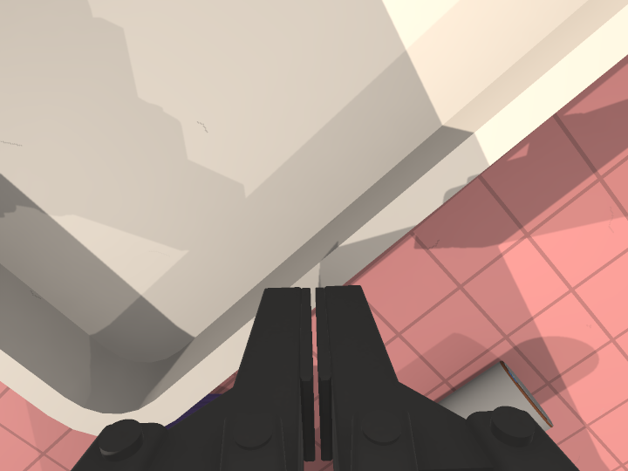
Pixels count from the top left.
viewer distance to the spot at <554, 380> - 0.133 m
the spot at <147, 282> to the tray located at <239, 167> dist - 0.043 m
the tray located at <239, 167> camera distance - 0.108 m
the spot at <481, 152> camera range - 0.085 m
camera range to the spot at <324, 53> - 0.099 m
